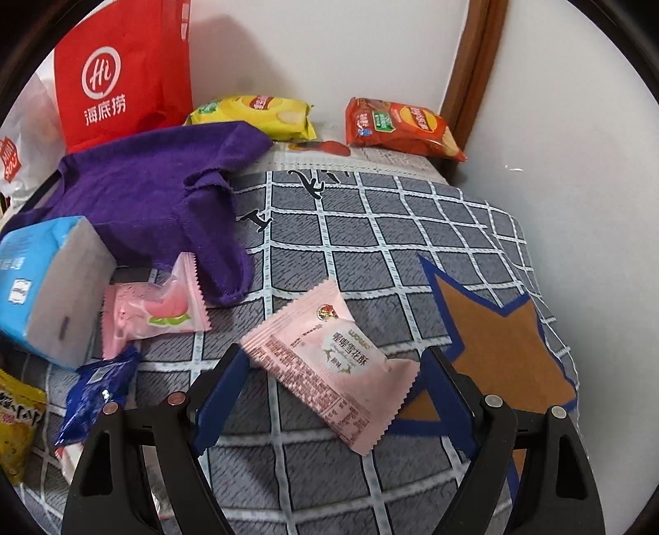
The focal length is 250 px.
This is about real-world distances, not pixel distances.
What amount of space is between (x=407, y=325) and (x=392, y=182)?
15.9 centimetres

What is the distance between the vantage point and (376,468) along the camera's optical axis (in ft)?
0.30

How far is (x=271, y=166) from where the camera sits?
24.1 cm

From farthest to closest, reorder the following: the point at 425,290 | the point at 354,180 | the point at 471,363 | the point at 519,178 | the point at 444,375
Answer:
the point at 519,178 > the point at 354,180 > the point at 425,290 > the point at 471,363 > the point at 444,375

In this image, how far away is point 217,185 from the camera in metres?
0.15

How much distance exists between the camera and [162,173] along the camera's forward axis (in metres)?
0.21

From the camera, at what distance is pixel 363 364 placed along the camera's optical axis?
0.346ft

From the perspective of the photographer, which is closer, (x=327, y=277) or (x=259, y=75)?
(x=327, y=277)

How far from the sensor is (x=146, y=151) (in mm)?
234

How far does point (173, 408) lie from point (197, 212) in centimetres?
11.3

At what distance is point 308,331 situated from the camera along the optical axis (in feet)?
0.36

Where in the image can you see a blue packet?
(95, 391)

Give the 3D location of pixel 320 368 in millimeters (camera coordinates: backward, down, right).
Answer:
(-101, 36, -6)

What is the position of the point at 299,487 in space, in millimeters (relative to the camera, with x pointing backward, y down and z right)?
(-81, 89, -15)

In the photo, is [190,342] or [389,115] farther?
[389,115]

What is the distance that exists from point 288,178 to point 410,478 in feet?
0.79

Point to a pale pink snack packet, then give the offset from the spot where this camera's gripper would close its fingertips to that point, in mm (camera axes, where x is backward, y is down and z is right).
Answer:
(330, 371), offset (28, 1, -3)

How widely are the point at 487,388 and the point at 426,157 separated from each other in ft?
1.20

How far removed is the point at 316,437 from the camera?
9.8 centimetres
